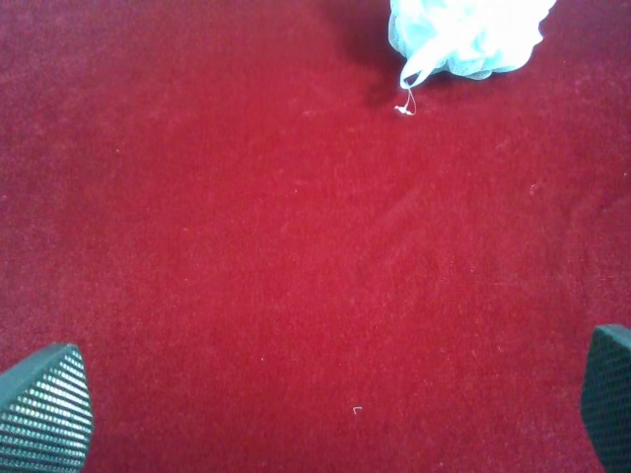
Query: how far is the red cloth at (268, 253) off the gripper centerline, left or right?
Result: Left: 0.035 m.
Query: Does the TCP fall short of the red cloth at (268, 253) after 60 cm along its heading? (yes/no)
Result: No.
